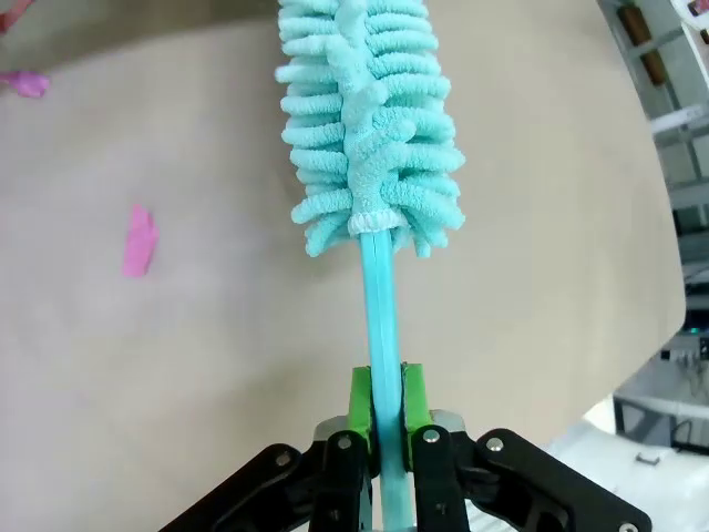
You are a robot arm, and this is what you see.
**Question:** Please tell me the depth of the surface at column 380, row 368 as seen from the camera.
**Answer:** 0.129 metres

**Question:** Distance, the surface at column 191, row 85 to the surface at column 633, row 468?
**Answer:** 0.613 metres

**Question:** Quick check: how far is the surface at column 402, row 349 from the duster near column 370, row 121?
**Answer:** 0.201 metres

